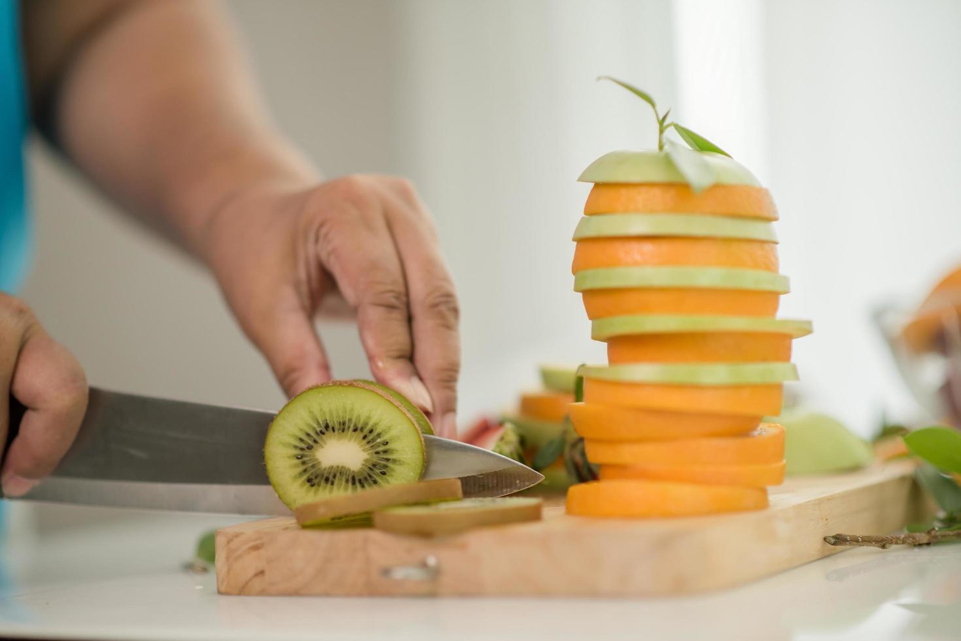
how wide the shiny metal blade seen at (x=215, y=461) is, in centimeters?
Approximately 4.0 centimeters.
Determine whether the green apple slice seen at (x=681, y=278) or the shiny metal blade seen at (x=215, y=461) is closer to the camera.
The green apple slice.
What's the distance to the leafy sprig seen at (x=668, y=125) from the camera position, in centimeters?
Approximately 48.9 centimeters.
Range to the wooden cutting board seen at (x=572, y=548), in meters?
Approximately 0.441 meters.
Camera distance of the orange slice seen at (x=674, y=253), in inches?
Approximately 18.6 inches.
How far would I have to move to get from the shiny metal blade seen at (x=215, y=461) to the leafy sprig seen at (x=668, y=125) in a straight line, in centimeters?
Approximately 21.6 centimeters.
